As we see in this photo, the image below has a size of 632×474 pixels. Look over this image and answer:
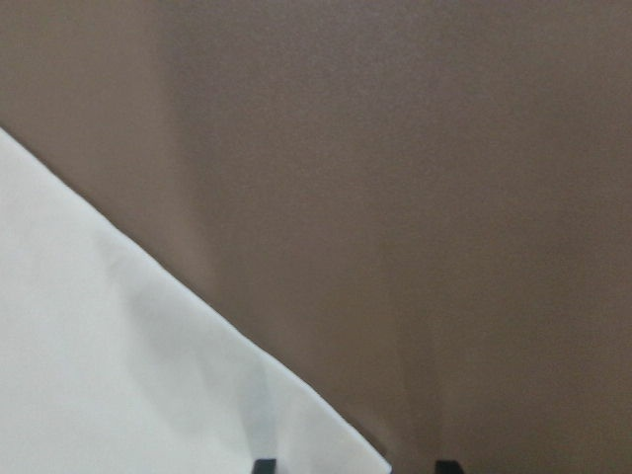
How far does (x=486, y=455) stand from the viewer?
0.154m

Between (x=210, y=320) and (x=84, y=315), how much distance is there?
0.047 m

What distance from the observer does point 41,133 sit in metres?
0.165

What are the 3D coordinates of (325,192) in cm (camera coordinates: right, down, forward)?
(0.3, -1.5, 15.4)

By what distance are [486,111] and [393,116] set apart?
0.097 ft

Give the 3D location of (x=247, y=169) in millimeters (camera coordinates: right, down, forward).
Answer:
(-24, -23, 157)

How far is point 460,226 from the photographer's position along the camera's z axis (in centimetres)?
15.0

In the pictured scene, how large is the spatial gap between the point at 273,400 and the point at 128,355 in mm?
55

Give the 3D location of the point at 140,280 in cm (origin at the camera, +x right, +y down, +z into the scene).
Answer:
(-6.3, 1.6, 16.2)

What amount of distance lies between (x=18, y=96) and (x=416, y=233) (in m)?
0.150

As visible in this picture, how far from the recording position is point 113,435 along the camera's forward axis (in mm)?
167

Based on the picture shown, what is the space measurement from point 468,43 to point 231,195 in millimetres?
92

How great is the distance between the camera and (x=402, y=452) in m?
0.157

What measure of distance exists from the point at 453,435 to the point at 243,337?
7.9 centimetres

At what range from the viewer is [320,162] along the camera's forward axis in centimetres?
15.4

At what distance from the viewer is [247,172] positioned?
157mm

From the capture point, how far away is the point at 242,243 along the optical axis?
159 millimetres

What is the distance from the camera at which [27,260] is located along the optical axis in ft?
0.547
